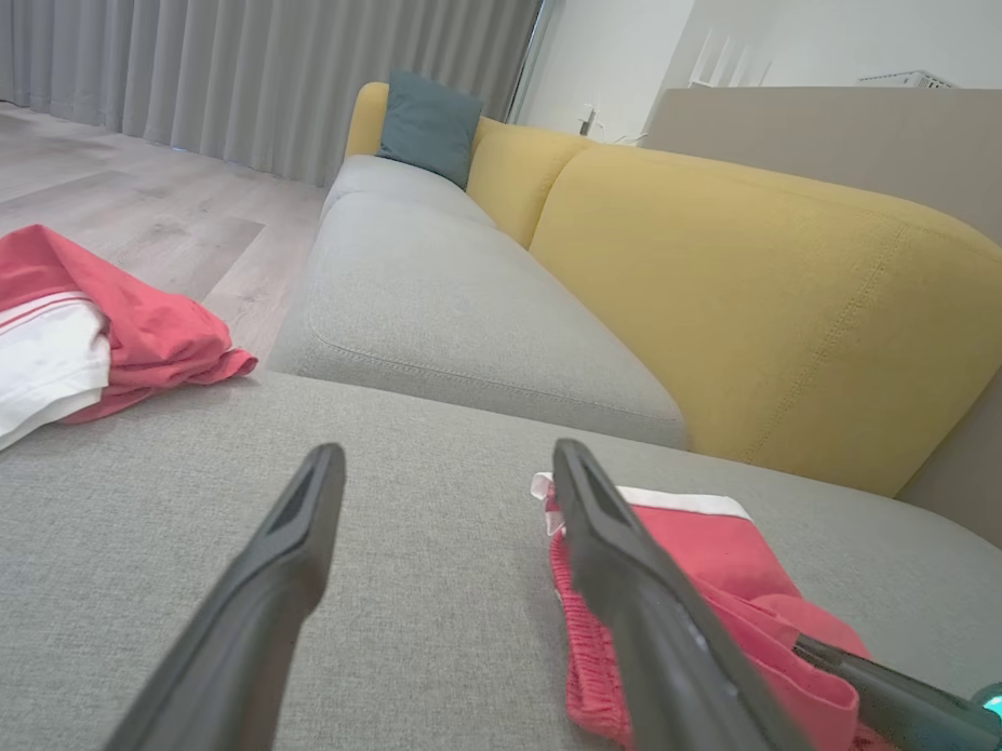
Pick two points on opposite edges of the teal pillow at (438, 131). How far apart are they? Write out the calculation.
Physical span ≈ 42.8 cm
Edge pixels: (387, 111), (471, 144)
Span in the image = √((471 − 387)² + (144 − 111)²) = 90 px
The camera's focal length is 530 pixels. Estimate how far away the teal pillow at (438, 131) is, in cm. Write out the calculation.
Distance = focal length × physical span ÷ span in the image = 530 × 42.8 ÷ 90 = 252.0 cm
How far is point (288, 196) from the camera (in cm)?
292.5
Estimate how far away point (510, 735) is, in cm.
21.0
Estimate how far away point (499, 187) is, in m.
2.02
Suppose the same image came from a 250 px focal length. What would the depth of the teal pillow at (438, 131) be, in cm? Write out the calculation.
Distance = focal length × physical span ÷ span in the image = 250 × 42.8 ÷ 90 = 118.9 cm
